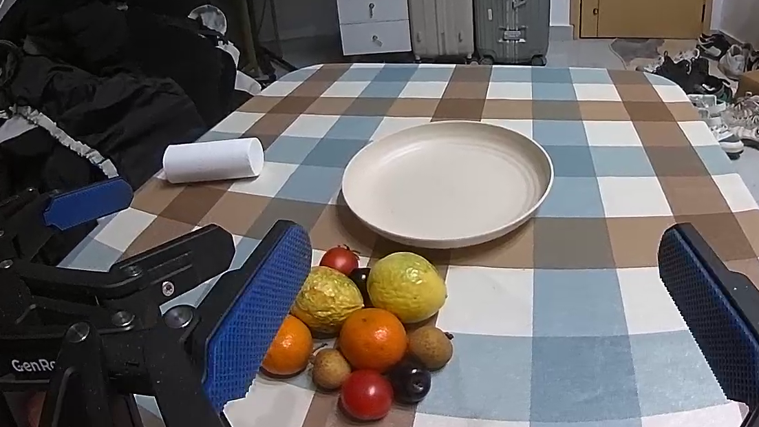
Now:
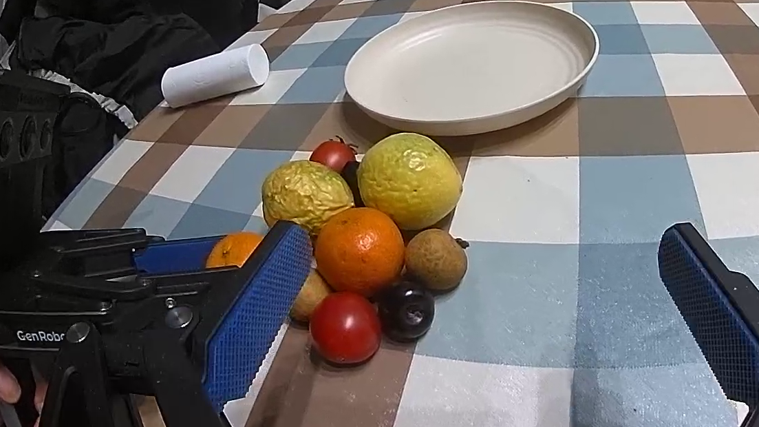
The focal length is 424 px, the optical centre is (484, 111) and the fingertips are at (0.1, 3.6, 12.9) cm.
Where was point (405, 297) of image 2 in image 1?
[411, 373]
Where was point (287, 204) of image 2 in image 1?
[315, 301]
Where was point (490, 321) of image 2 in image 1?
[469, 390]
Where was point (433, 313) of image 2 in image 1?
[430, 384]
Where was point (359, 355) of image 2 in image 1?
[379, 414]
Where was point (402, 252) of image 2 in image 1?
[406, 341]
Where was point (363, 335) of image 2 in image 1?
[382, 400]
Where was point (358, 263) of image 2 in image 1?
[378, 350]
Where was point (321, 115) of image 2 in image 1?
[319, 215]
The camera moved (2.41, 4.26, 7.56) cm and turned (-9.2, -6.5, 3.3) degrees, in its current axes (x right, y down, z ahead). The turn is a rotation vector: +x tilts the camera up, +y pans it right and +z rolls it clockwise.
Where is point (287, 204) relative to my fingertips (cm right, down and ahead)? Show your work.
Same point in image 1: (315, 301)
Lens distortion: significant, but it mostly cancels in the depth
Corrected for the turn = (315, 301) rotated by (9.2, 6.5, -3.3) degrees = (384, 226)
Disparity in x = 384 - 287 = 97 px
Pixels from centre = 384 - 484 = -100 px
Depth = (focal length * move right - pixels from centre * move ahead) / disparity = (424 * 2.41 - (-100) * 7.56) / 97 = (1021.84 - (-756)) / 97 = 1777.84 / 97 = 18.3 cm
Right of the camera: about -9.3 cm
Down from the camera: about 4.5 cm
From the fingertips = (right, down, depth) - fingertips = (-9.3, 4.5, 18.3) - (0.1, 3.6, 12.9) = (-9.4, 0.9, 5.4) cm
Is that point where the fingertips would close? no
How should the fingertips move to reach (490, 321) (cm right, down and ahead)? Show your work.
Same point in image 1: (469, 390)
Lens distortion: significant, but it mostly cancels in the depth
Corrected for the turn = (469, 390) rotated by (9.2, 6.5, -3.3) degrees = (529, 301)
Disparity in x = 529 - 490 = 39 px
Pixels from centre = 529 - 484 = 45 px
Depth = (focal length * move right - pixels from centre * move ahead) / disparity = (424 * 2.41 - 45 * 7.56) / 39 = (1021.84 - 340.2) / 39 = 681.64 / 39 = 17.5 cm
Right of the camera: about 0.2 cm
Down from the camera: about 9.6 cm
From the fingertips = (right, down, depth) - fingertips = (0.2, 9.6, 17.5) - (0.1, 3.6, 12.9) = (0.1, 6.0, 4.6) cm
Is that point where the fingertips would close? no
